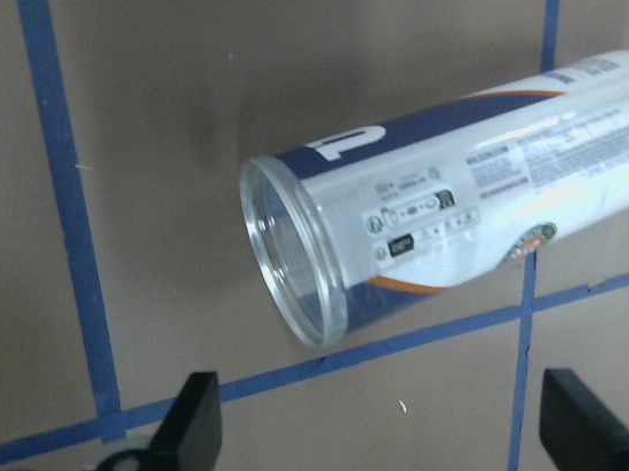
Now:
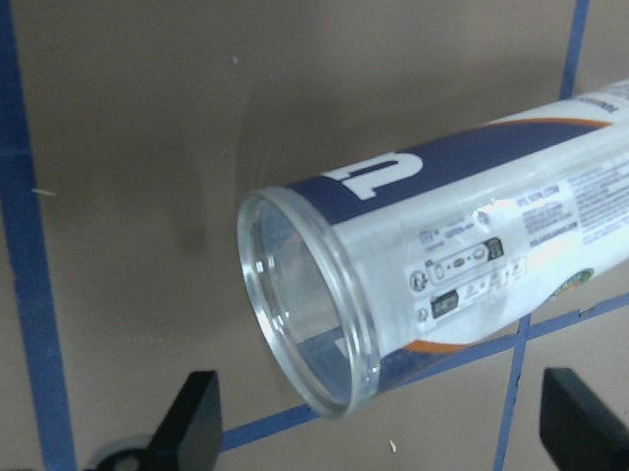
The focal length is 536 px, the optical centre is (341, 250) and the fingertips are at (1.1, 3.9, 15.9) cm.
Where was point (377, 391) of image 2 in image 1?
[349, 325]
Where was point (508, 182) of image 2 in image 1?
[459, 143]
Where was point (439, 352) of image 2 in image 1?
[402, 290]
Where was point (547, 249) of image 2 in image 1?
[498, 202]
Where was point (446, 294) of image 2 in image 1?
[402, 237]
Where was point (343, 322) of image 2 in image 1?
[311, 261]
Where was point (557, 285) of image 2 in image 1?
[516, 236]
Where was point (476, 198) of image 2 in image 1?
[428, 157]
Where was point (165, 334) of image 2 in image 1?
[188, 288]
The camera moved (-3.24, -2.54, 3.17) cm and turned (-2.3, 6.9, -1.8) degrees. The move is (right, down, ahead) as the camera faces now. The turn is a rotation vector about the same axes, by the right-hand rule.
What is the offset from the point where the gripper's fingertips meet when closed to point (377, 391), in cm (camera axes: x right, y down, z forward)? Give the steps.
Match in image 1: (349, 325)
Lens distortion: small
Corrected for the turn = (349, 325) rotated by (2.3, -6.9, 1.8) degrees = (282, 303)
Shift in x = 282 - 377 = -95 px
Pixels from centre = 282 - 341 = -59 px
Depth = (focal length * move right - pixels from centre * move ahead) / shift = (536 * (-3.24) - (-59) * 3.17) / (-95) = (-1736.64 - (-187.03)) / (-95) = -1549.61 / (-95) = 16.3 cm
Right of the camera = (x - centre x) * depth / focal length = (377 - 341) * 16.3 / 536 = 1.1 cm
Down from the camera = (y - centre y) * depth / focal length = (391 - 250) * 16.3 / 536 = 4.3 cm
From the fingertips = (right, down, depth) - fingertips = (1.1, 4.3, 16.3) - (1.1, 3.9, 15.9) = (0.0, 0.4, 0.4) cm
If I closed now, would that point be between the fingertips? yes
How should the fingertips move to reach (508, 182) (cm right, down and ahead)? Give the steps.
Match in image 1: (459, 143)
Lens distortion: small
Corrected for the turn = (459, 143) rotated by (2.3, -6.9, 1.8) degrees = (397, 125)
Shift in x = 397 - 508 = -111 px
Pixels from centre = 397 - 341 = 56 px
Depth = (focal length * move right - pixels from centre * move ahead) / shift = (536 * (-3.24) - 56 * 3.17) / (-111) = (-1736.64 - 177.52) / (-111) = -1914.16 / (-111) = 17.2 cm
Right of the camera = (x - centre x) * depth / focal length = (508 - 341) * 17.2 / 536 = 5.4 cm
Down from the camera = (y - centre y) * depth / focal length = (182 - 250) * 17.2 / 536 = -2.2 cm
From the fingertips = (right, down, depth) - fingertips = (5.4, -2.2, 17.2) - (1.1, 3.9, 15.9) = (4.3, -6.1, 1.3) cm
If I closed now, would that point be between the fingertips? no
